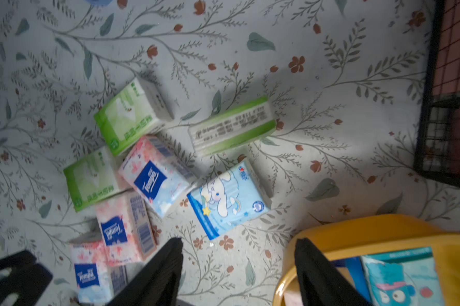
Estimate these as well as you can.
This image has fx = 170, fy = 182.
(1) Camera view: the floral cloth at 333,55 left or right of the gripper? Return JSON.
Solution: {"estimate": "right"}
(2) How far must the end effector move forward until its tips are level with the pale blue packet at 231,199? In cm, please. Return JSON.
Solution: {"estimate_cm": 7.1}
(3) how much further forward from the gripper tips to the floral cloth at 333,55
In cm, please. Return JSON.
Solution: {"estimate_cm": 13.7}
